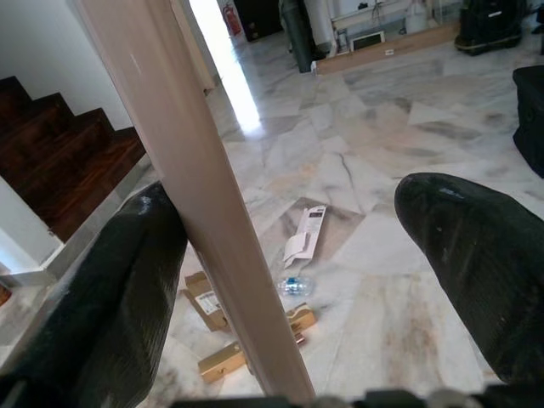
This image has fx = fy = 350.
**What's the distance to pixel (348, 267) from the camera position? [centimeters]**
Roughly 105 centimeters.

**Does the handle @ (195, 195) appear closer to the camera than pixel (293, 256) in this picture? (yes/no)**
Yes.

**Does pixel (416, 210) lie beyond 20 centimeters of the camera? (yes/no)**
No.

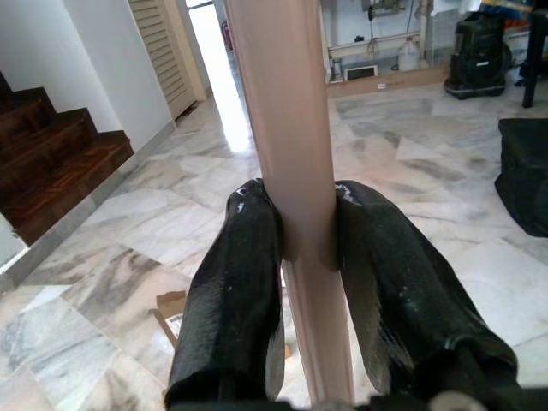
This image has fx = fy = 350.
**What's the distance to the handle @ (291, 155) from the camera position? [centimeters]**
Roughly 8 centimeters.

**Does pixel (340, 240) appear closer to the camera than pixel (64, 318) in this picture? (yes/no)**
Yes.

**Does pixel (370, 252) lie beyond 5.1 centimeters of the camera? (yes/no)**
Yes.

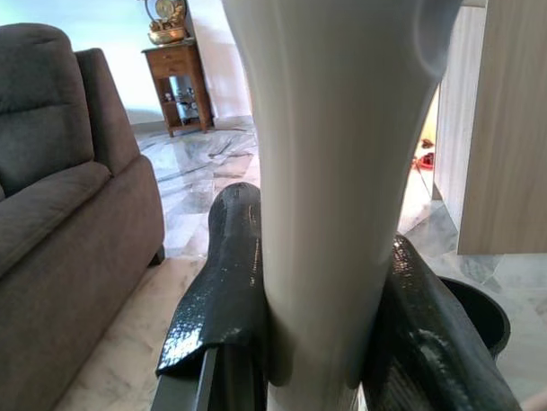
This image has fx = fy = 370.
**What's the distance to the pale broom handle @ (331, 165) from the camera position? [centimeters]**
Roughly 6 centimeters.

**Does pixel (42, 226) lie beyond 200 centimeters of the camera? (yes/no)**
No.

